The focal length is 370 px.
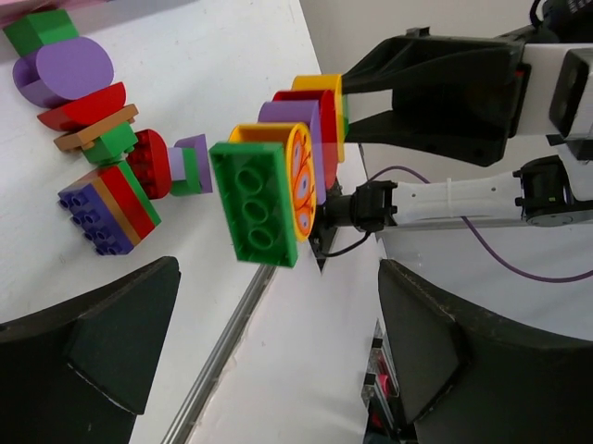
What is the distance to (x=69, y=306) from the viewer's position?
93 millimetres

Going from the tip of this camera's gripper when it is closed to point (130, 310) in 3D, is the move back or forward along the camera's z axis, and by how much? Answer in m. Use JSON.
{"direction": "back", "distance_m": 0.043}

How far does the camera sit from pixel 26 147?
264 millimetres

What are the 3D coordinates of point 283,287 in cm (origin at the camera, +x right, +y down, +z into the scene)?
(-1.0, 9.8, 57.9)

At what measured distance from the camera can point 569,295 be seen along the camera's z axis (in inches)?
44.20

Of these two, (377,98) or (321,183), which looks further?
(377,98)

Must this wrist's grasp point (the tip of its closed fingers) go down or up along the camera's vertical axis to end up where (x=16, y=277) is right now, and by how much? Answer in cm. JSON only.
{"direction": "down", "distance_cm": 2.0}

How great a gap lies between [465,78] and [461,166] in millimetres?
735

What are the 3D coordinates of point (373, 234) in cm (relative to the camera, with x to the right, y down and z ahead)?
(24.7, 2.6, 106.7)

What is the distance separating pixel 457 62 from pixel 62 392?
10.25 inches

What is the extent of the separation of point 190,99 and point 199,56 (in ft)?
0.199

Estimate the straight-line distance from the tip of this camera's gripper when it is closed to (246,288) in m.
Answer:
0.363

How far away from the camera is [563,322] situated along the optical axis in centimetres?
119.3

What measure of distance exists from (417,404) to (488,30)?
81.9cm

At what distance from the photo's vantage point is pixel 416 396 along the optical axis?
0.339ft

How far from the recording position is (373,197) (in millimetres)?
641

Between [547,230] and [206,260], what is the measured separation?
0.991 metres

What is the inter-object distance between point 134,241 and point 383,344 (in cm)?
85.4

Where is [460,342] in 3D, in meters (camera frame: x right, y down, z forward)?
(0.036, 0.025, 0.076)

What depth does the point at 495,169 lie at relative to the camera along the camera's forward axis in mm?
880

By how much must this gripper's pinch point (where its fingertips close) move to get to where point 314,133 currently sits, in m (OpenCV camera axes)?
(0.019, -0.065, 0.043)

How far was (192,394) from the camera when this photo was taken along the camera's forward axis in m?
0.399

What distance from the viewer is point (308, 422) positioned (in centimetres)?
63.7

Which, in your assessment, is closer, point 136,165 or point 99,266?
point 99,266

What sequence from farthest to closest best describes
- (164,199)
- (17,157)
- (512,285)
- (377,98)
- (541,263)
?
(512,285) → (541,263) → (377,98) → (164,199) → (17,157)

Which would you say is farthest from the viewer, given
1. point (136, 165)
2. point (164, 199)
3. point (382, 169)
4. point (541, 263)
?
point (541, 263)

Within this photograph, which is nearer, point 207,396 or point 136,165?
point 136,165
